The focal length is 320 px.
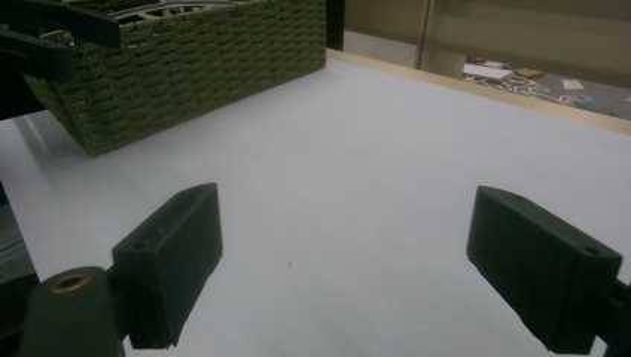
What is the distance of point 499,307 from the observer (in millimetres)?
205

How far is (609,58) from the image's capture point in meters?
1.272

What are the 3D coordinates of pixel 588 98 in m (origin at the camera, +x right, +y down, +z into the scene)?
(1.574, -0.456, 1.846)

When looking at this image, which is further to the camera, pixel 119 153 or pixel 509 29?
pixel 509 29

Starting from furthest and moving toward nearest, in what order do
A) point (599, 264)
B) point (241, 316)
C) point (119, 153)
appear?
point (119, 153), point (241, 316), point (599, 264)

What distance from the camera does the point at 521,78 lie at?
85.34 inches

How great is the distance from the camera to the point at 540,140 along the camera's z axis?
0.357 metres

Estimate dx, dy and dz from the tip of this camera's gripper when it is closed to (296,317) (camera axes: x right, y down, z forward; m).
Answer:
(-0.020, 0.081, 0.090)

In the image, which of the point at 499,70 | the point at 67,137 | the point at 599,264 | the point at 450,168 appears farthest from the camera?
the point at 499,70

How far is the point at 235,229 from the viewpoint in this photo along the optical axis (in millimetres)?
262

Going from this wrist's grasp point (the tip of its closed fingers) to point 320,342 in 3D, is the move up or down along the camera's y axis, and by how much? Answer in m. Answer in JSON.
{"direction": "down", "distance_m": 0.090}

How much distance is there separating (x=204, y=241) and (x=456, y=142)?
33.4cm

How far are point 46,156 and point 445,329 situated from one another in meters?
0.422

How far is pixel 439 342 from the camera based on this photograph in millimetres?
188

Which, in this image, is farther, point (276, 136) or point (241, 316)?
point (276, 136)

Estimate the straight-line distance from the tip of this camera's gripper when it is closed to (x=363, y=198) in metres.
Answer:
0.179

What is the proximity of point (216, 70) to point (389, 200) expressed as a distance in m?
0.276

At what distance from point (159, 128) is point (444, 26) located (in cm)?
164.9

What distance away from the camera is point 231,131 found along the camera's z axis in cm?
38.7

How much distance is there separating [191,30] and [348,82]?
0.763ft

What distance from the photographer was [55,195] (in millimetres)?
301

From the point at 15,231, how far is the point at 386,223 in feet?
1.042

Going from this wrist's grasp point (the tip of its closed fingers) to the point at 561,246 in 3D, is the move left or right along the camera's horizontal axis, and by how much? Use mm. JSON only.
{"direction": "right", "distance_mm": 44}

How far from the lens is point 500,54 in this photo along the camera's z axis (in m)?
1.519

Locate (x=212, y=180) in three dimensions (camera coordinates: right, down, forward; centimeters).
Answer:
(-9.9, 0.3, 31.3)

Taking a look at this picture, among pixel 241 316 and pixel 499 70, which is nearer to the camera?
pixel 241 316

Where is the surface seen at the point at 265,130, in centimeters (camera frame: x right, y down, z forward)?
(-5.9, -5.7, 38.7)
